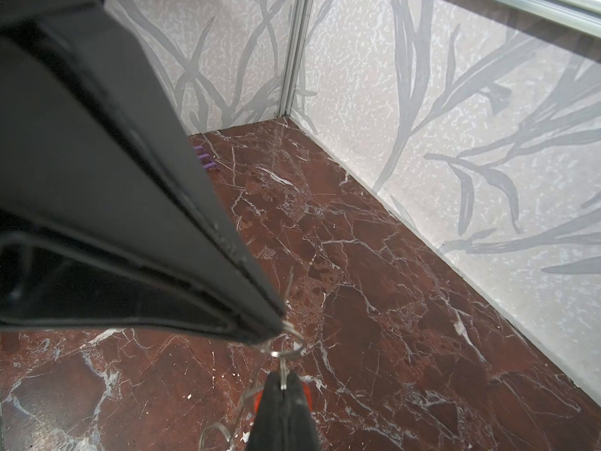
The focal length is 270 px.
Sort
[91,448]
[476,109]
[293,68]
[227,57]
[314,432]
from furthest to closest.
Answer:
[293,68], [227,57], [476,109], [91,448], [314,432]

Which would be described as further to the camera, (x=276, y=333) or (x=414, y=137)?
(x=414, y=137)

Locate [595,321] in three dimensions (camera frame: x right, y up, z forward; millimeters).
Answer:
(472, -145, 474)

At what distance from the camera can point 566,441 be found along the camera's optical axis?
0.42 m

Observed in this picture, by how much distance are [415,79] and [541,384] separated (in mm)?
547

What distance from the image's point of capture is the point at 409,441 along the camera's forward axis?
363 millimetres

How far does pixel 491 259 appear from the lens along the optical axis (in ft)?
1.85

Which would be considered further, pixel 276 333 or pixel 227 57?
pixel 227 57

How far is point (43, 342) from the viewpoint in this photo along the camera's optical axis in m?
0.32

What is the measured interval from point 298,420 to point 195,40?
2.421 ft

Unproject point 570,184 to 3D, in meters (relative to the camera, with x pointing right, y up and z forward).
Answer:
(0.409, 0.058, 0.450)

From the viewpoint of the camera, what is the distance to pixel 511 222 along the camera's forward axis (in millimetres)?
522

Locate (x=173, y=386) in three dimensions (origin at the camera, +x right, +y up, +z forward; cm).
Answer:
(-16.3, -19.3, 33.2)

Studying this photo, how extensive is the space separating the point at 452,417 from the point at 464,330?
0.15 metres

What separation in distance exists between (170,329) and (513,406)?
21.57 inches

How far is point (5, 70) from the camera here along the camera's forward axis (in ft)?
0.11

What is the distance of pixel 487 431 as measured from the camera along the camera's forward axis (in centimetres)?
39.7

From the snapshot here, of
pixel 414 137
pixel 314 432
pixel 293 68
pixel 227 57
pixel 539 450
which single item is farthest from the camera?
pixel 293 68

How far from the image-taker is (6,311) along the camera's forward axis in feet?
0.19

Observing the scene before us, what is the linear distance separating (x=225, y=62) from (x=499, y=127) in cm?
60.8

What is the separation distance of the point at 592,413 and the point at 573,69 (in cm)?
48.2

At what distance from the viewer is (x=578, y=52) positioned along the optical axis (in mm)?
403

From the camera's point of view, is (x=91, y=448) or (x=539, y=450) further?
(x=539, y=450)
